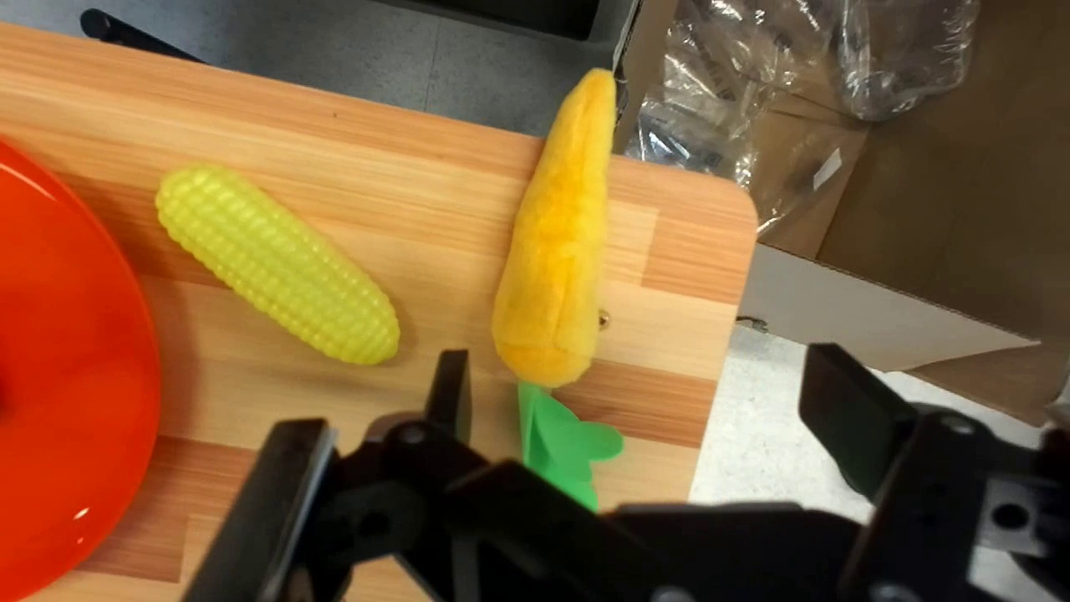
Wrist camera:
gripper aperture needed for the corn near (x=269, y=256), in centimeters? 3.1 centimeters
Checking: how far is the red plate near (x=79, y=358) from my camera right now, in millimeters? 223 millimeters
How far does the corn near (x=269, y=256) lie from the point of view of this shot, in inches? 7.6 inches
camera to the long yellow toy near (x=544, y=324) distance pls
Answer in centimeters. 19.8 centimeters
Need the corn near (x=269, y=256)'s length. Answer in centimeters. 9.0 centimeters
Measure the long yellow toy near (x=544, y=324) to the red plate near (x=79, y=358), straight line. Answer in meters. 0.170 meters
